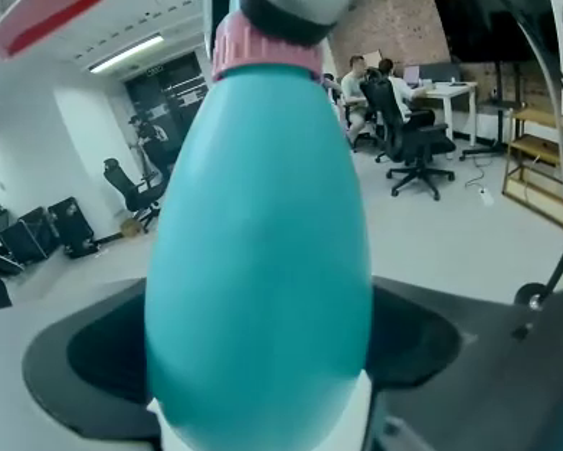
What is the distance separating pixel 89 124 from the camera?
2.338 meters

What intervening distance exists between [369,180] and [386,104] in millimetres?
829

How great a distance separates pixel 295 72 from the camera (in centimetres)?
6.1

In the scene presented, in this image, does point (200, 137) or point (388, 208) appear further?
point (388, 208)

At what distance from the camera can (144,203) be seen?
9.424 ft

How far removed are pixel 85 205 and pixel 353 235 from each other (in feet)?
12.370

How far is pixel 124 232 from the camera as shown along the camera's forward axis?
2.810m

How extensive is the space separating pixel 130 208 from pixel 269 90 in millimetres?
3432

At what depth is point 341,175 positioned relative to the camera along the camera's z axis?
6.8 centimetres

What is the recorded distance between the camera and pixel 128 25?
1.823 metres

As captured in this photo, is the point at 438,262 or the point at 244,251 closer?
the point at 244,251

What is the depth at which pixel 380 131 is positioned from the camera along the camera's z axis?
2308 mm

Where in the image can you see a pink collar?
[265, 51]

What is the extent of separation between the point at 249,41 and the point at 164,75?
17.172ft

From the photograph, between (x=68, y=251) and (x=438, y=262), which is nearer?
(x=438, y=262)

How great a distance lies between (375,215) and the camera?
190.0 centimetres

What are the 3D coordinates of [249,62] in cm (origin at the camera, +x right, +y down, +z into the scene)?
(-0.9, -5.3, 5.7)

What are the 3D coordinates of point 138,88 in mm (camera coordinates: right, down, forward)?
(-3079, -2874, 3439)
